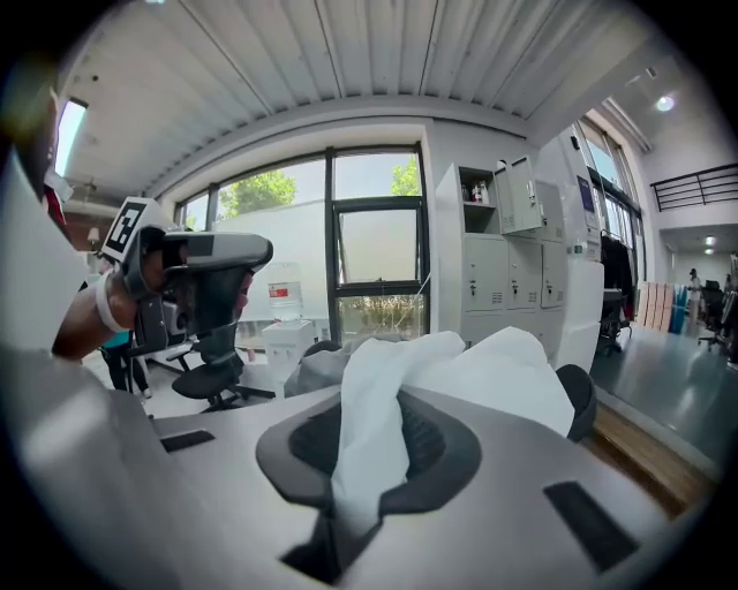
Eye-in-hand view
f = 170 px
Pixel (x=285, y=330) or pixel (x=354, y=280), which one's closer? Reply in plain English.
Pixel (x=285, y=330) is closest.
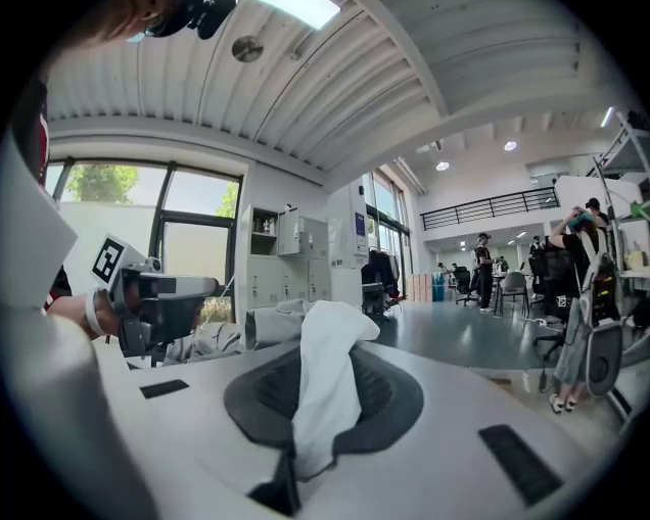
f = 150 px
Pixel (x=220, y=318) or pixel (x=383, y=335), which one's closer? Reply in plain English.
Pixel (x=220, y=318) is closest.
